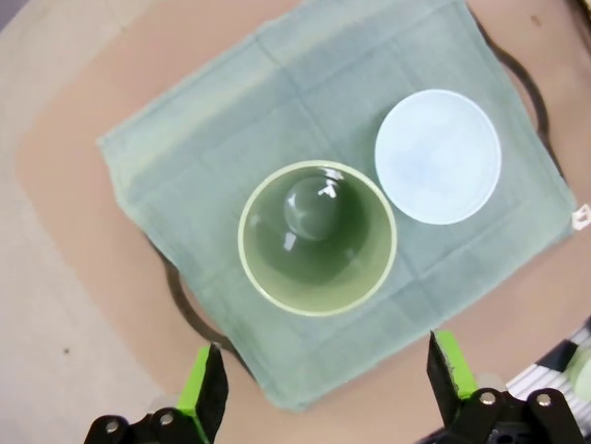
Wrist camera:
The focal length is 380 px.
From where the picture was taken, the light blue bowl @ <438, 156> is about 0.299 meters away.
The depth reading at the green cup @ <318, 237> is 0.333 meters.
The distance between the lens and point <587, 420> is 0.559 meters.
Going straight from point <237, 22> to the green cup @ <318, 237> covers 0.228 meters.
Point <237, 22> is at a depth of 0.340 meters.
